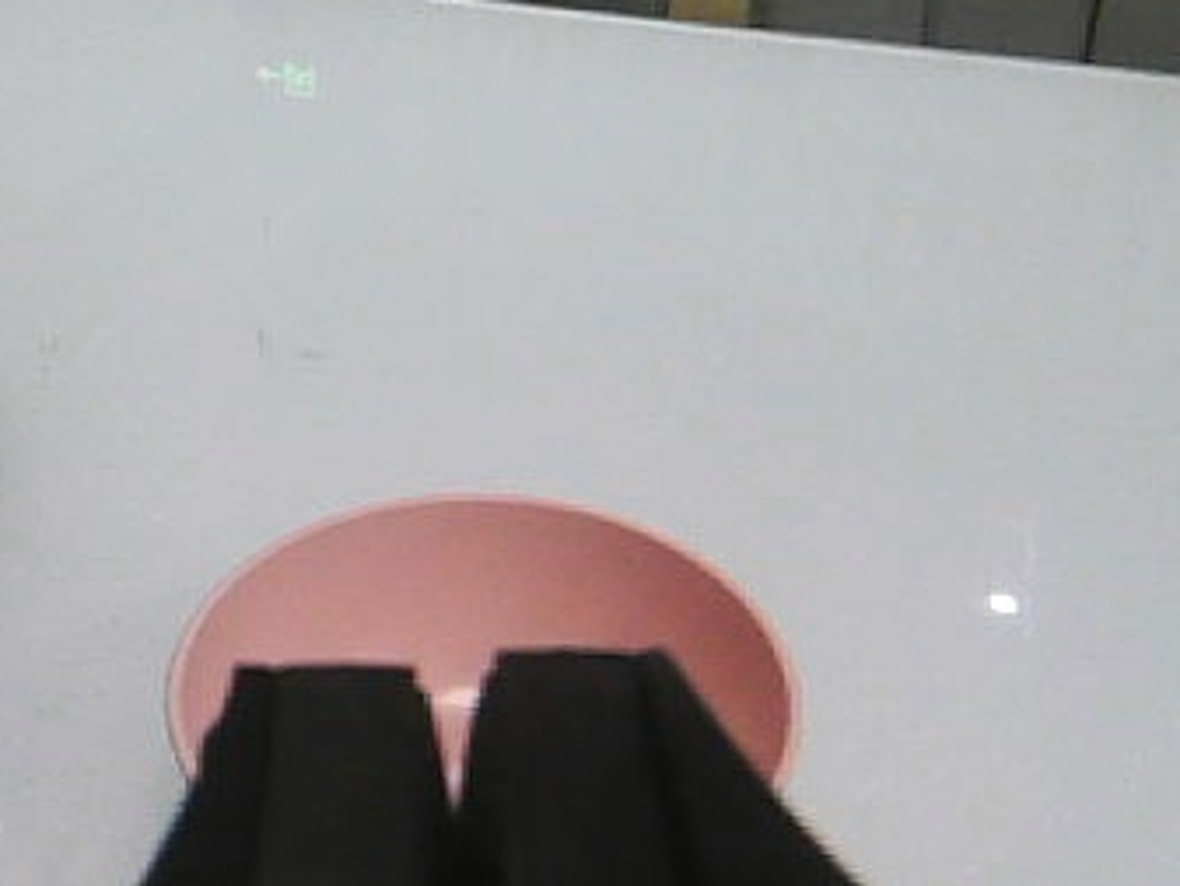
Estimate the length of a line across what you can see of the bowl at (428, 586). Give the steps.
Physical size ≈ 13.3 cm
Edge pixels: (183, 642), (779, 642)
Size in pixels = 779 − 183 = 596 px
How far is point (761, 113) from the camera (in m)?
0.803
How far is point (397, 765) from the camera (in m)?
0.099
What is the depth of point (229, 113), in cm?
80.4
